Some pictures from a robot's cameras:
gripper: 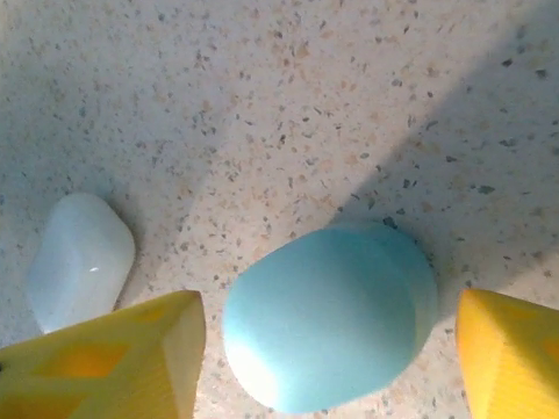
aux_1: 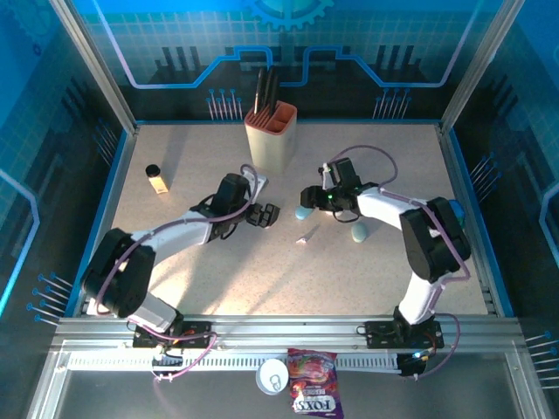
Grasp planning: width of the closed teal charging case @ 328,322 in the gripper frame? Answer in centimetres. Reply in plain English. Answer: The closed teal charging case @ 328,322 in the gripper frame is approximately 3.9 centimetres in width.
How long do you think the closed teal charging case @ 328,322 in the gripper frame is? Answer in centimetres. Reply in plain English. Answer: The estimate for the length of the closed teal charging case @ 328,322 in the gripper frame is 6.0 centimetres.
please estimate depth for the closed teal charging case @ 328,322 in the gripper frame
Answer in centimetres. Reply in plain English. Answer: The range from the camera to the closed teal charging case @ 328,322 in the gripper frame is 10.8 centimetres.
